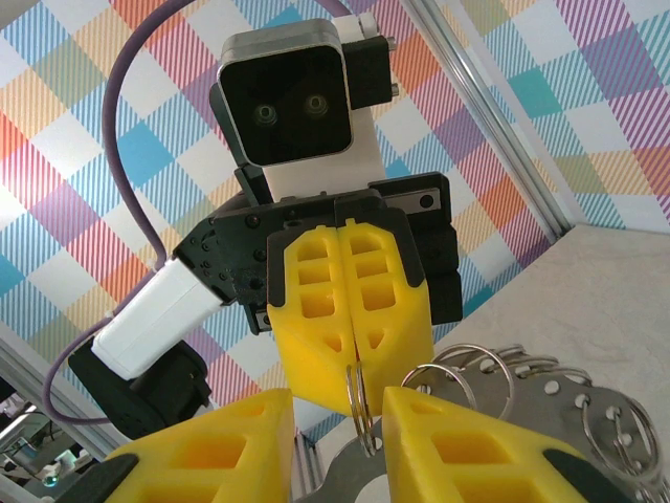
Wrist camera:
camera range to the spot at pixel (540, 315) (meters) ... 0.707
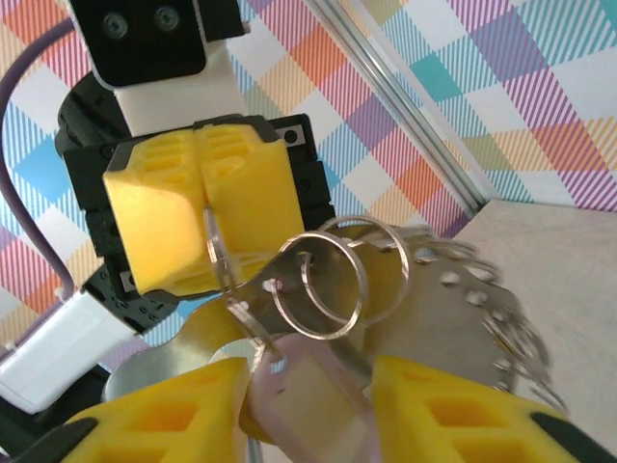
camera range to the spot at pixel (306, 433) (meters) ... 0.092
